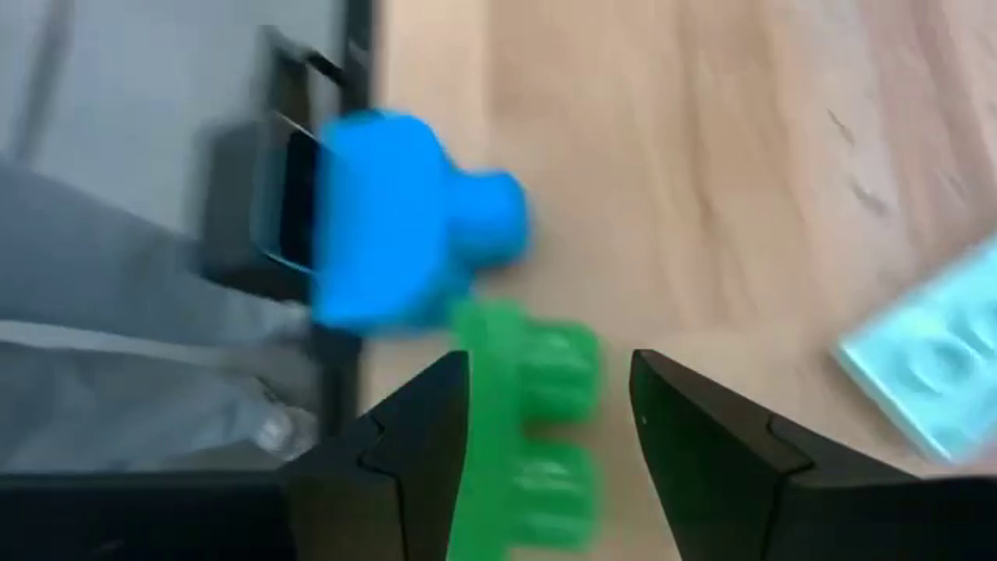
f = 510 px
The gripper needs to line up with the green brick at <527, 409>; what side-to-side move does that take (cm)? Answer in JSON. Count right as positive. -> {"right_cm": -0.4}
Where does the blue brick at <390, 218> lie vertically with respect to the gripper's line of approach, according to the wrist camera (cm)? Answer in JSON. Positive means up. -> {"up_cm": 2.3}
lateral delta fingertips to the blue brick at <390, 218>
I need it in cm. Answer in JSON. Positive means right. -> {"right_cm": -4.1}
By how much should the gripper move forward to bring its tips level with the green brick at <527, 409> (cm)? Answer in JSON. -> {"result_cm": 1.2}
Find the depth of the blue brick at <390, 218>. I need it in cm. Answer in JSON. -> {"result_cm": 14.1}
